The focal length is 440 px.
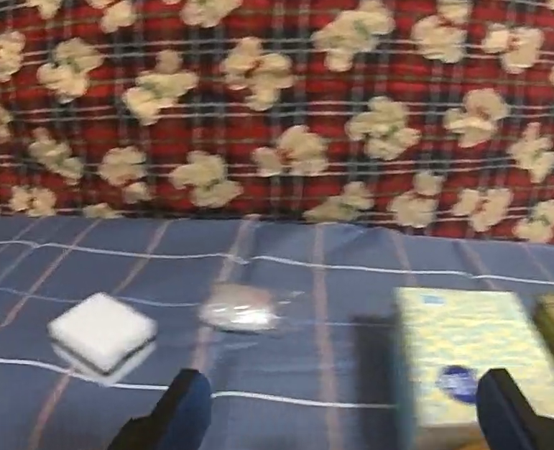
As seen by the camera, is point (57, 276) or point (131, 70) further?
point (131, 70)

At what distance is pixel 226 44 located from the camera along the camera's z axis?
0.41m

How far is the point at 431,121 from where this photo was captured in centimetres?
45.4

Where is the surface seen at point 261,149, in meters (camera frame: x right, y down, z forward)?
(-0.018, -0.081, 0.468)

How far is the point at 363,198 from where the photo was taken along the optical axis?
19.69 inches

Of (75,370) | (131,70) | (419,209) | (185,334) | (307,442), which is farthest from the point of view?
(419,209)

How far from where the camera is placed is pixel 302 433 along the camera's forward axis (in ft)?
0.77

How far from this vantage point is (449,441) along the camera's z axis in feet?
0.60

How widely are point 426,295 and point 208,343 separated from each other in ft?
0.52

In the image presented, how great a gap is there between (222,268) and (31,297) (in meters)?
0.18

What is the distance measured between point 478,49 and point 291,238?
29.4 cm

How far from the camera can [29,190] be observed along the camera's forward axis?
51.9 cm

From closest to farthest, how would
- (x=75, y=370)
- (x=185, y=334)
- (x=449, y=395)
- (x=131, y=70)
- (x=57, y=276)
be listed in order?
1. (x=449, y=395)
2. (x=75, y=370)
3. (x=185, y=334)
4. (x=57, y=276)
5. (x=131, y=70)

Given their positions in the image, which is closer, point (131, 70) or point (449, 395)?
point (449, 395)

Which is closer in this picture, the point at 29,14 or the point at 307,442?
the point at 307,442

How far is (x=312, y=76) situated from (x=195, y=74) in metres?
0.12

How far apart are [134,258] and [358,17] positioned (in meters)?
0.33

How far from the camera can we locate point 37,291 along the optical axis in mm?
359

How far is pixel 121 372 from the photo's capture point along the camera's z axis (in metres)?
0.27

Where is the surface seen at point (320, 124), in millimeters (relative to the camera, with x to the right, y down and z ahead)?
(45, -107, 457)

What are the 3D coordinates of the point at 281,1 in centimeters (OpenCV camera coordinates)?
(-0.2, -22.1, 39.6)

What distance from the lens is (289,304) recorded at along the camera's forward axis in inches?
14.26

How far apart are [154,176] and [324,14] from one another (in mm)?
253
